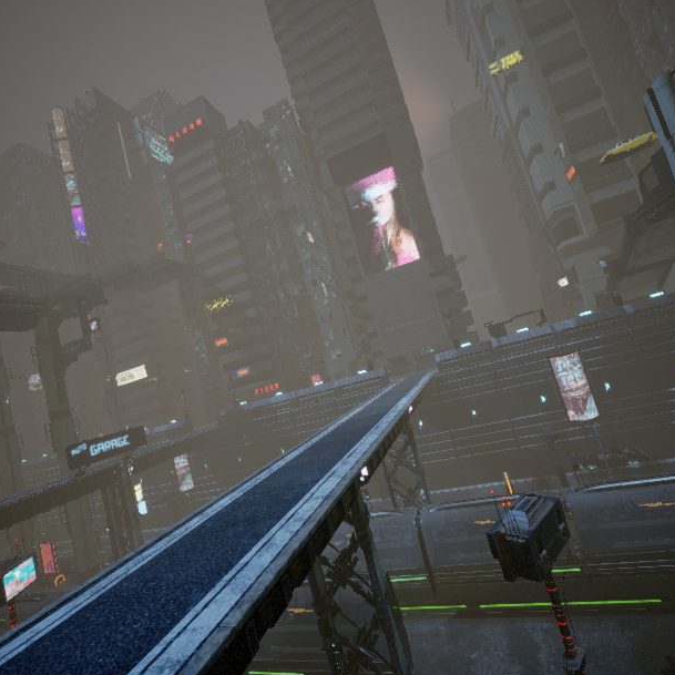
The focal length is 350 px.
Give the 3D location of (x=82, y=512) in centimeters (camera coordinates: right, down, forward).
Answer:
(-2920, 2004, 4037)

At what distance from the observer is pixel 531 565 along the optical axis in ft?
32.9

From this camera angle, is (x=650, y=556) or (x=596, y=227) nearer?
(x=650, y=556)

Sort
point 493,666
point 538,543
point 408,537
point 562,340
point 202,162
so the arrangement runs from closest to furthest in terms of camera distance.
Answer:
point 538,543
point 493,666
point 408,537
point 562,340
point 202,162

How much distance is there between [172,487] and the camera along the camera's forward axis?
1985 inches

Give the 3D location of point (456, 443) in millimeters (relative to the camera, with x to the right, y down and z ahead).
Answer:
(12549, 11308, 37896)

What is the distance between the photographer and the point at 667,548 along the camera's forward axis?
1930 cm

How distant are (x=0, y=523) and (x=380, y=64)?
7093cm

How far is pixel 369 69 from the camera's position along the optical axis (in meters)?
55.6

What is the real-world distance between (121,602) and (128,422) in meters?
75.6

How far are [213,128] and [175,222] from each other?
17.7 m

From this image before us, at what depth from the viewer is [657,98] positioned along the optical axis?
22.1 metres

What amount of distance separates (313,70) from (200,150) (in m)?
23.0

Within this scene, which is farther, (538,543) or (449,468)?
(449,468)

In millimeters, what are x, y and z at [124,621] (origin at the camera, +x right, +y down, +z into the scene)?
(-3451, 4596, 5736)

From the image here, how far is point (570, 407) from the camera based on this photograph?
34.8 meters

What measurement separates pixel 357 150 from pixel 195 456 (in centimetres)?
4870

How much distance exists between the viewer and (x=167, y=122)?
6319cm

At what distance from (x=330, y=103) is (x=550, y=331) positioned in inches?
1706

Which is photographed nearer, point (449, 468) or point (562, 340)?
point (562, 340)

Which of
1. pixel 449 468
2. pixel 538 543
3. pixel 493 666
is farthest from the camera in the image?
pixel 449 468

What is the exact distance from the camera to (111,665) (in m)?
4.74

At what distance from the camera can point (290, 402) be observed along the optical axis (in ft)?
147
